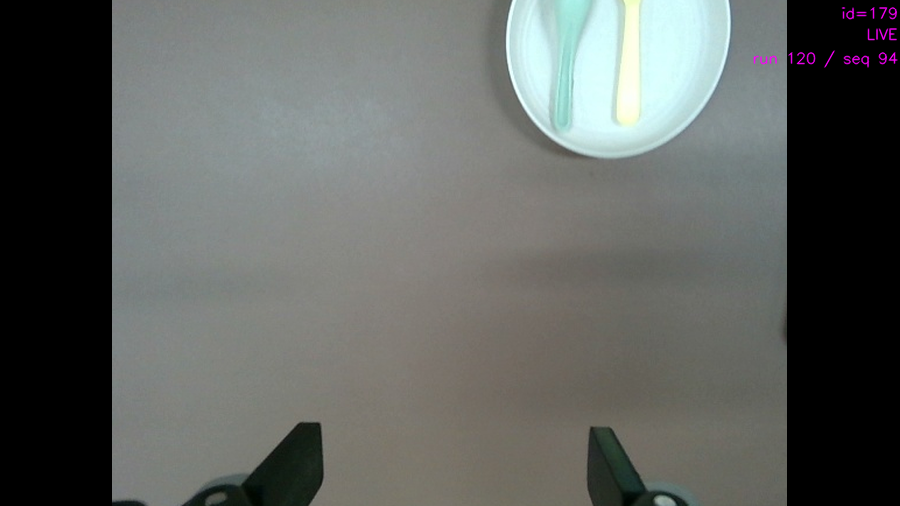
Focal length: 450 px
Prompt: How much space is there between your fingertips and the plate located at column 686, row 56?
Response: 16.8 inches

